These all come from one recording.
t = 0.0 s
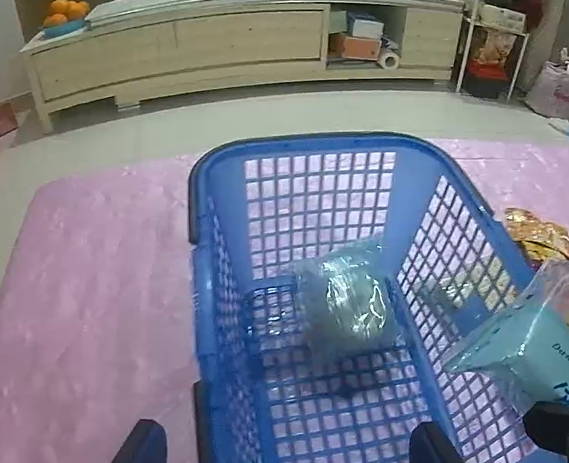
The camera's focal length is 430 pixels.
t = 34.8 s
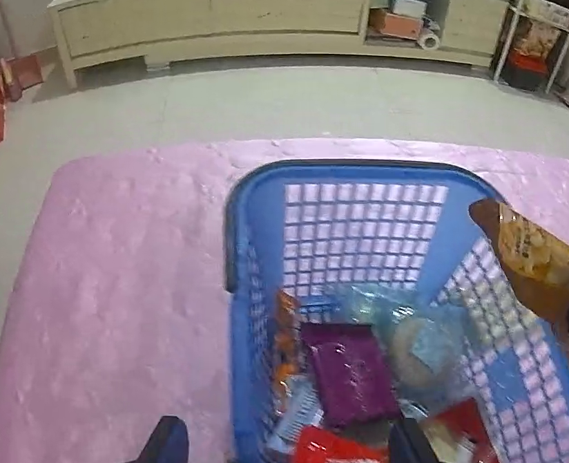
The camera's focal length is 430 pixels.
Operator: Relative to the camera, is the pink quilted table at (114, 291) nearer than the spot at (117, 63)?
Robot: yes
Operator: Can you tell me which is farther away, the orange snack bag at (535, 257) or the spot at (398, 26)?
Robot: It would be the spot at (398, 26).
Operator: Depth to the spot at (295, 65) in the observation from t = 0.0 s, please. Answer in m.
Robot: The spot at (295, 65) in the observation from t = 0.0 s sits about 1.61 meters away.
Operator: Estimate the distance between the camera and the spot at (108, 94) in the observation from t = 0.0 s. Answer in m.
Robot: It's about 1.50 meters away.
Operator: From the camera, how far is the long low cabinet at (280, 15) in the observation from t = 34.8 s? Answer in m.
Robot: The depth is 1.43 meters.
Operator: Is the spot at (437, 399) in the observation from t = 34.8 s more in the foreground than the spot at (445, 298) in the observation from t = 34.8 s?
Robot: yes
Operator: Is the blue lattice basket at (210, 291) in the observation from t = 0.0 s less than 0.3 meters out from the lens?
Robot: yes
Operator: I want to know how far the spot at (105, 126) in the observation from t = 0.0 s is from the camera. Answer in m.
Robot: Approximately 1.51 meters.
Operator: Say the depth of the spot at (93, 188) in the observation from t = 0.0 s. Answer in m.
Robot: 0.48 meters, roughly.
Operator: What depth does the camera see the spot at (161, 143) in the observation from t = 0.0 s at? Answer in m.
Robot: 1.40 meters from the camera.
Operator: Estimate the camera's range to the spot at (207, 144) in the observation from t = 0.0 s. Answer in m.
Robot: It's about 1.39 meters away.
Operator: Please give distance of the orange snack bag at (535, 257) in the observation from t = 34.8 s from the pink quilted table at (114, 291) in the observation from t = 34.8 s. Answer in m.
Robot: That's roughly 0.33 meters.
